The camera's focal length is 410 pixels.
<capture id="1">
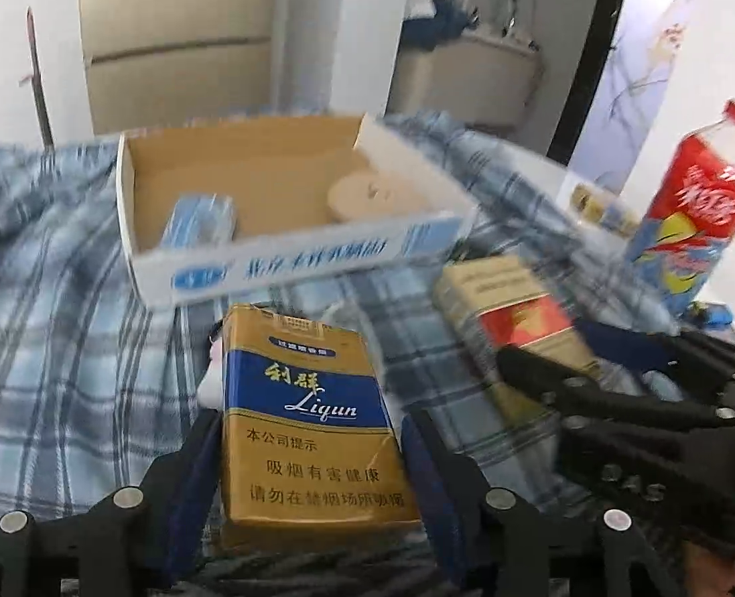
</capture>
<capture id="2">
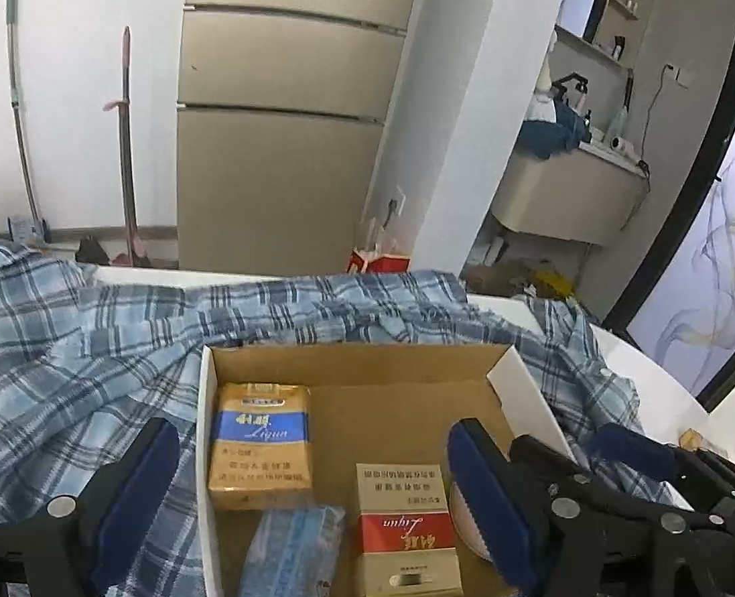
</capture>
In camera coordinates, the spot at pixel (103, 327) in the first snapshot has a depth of 19.8 cm.
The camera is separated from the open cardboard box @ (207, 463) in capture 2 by 19.2 cm.
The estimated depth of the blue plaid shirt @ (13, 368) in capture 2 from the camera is 20.4 cm.
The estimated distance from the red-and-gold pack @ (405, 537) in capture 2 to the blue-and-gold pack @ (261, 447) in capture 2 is 9.5 cm.
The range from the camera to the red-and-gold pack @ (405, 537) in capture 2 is 19.9 cm.
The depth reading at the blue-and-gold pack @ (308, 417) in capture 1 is 11.8 cm.
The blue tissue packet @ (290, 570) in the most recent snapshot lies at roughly 16.5 cm from the camera.
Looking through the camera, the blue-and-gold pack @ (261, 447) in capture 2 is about 20.8 cm away.
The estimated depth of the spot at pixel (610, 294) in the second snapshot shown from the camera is 191.9 cm.
